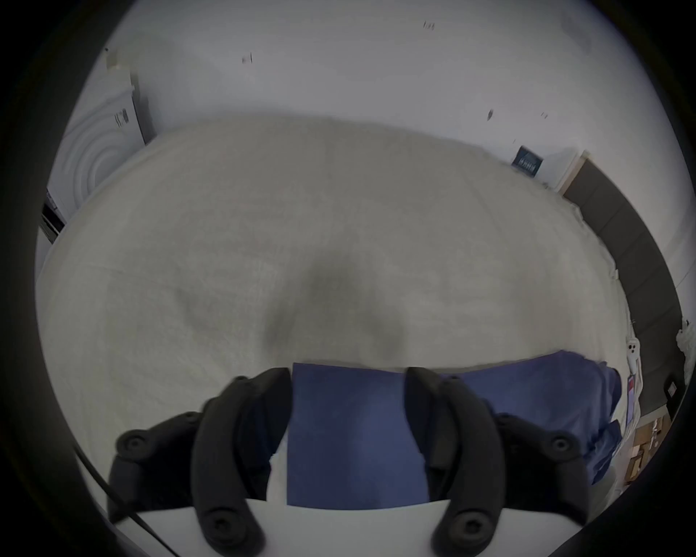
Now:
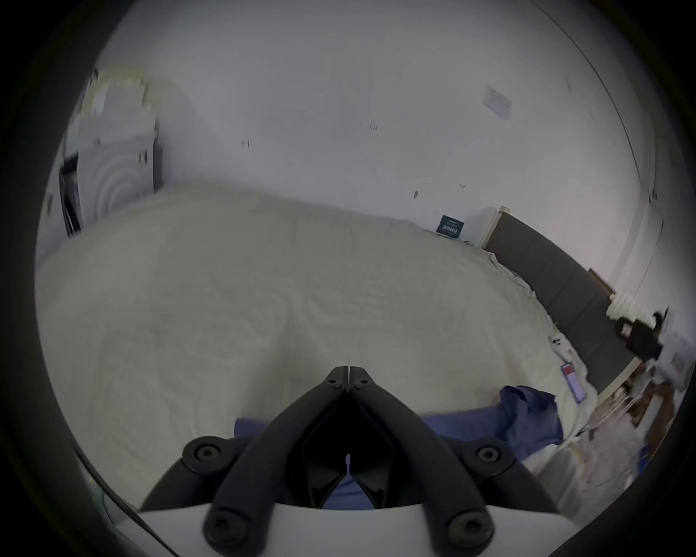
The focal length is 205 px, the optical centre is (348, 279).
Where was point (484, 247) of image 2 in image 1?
[564, 194]
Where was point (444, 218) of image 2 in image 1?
[521, 150]
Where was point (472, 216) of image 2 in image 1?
[552, 154]
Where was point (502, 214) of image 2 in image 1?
[586, 161]
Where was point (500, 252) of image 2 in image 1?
[583, 206]
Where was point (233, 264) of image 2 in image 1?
[217, 249]
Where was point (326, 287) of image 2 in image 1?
[410, 285]
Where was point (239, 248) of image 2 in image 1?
[231, 208]
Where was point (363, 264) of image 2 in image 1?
[459, 222]
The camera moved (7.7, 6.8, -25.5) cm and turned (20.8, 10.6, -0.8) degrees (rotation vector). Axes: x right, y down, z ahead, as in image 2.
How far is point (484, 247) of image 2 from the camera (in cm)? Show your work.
Match in image 1: (564, 194)
Lens distortion: too large to triangulate
Depth ≈ 117.2 cm
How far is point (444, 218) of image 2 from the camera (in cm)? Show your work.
Match in image 1: (521, 150)
Lens distortion: too large to triangulate
Depth ≈ 116.9 cm
